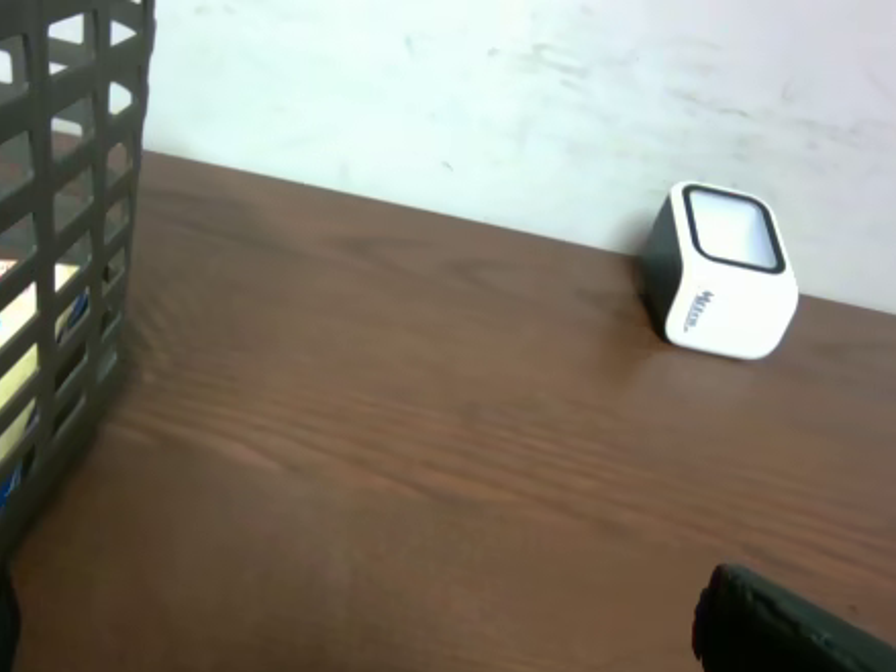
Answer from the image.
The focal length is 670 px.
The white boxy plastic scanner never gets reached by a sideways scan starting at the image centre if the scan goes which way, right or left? left
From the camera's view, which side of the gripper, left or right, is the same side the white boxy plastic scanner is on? right
